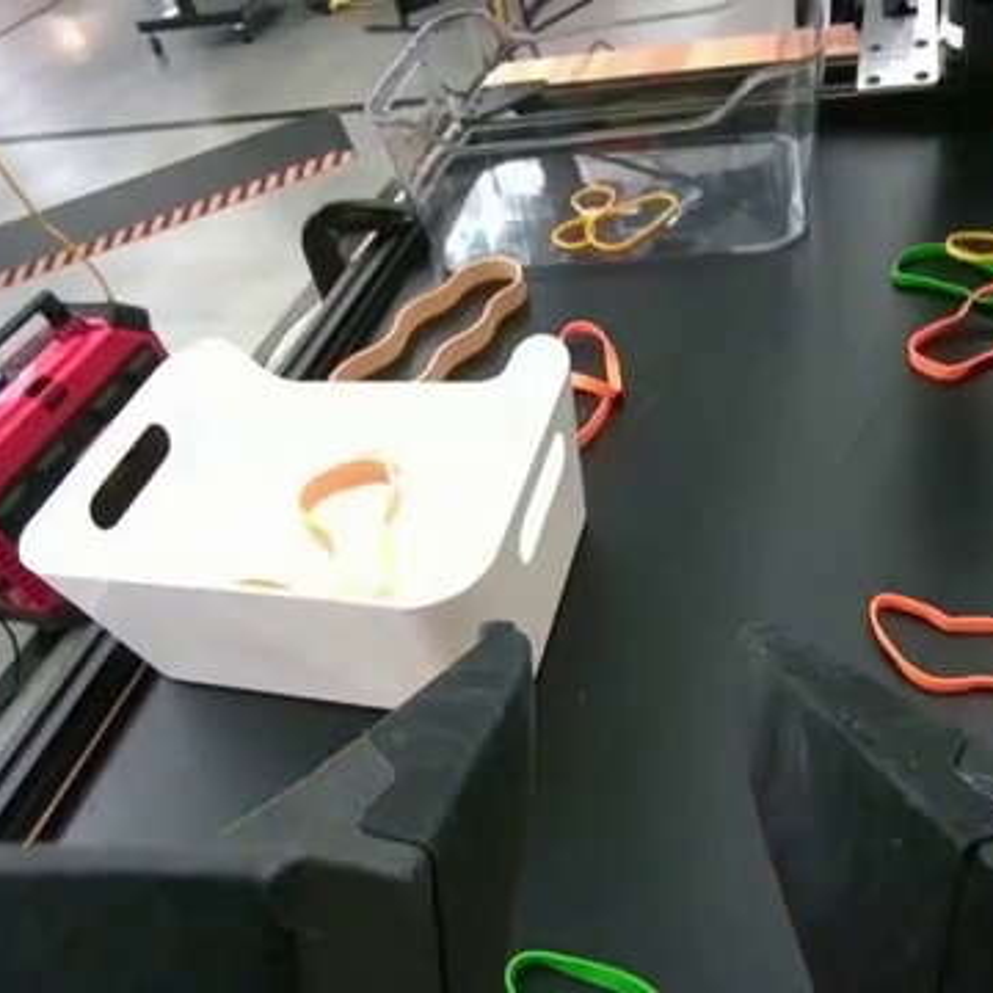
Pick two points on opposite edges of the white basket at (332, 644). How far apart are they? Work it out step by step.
Real span ≈ 21.6 cm
Edge pixels: (25, 532), (582, 518)
Span in pixels = √((582 - 25)² + (532 - 518)²) = 557 px
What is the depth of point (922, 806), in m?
0.06
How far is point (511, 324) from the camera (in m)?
0.52
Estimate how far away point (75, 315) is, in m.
1.64
